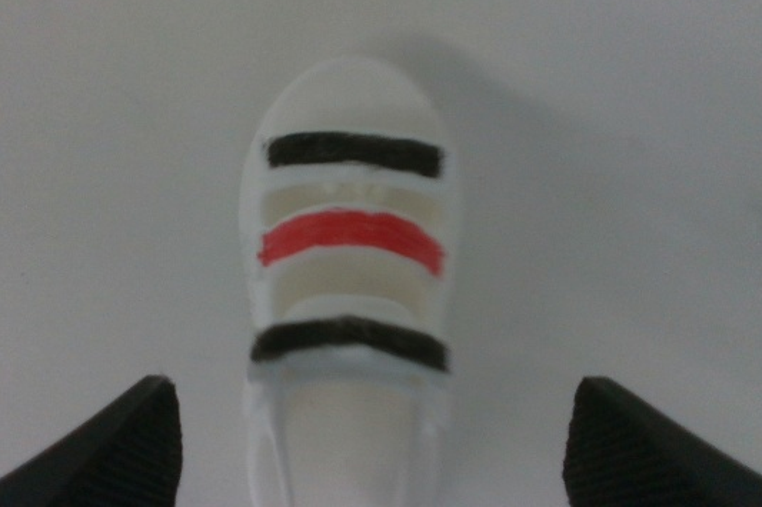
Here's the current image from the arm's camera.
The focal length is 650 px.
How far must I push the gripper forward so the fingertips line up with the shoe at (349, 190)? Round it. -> The shoe at (349, 190): 6 centimeters.
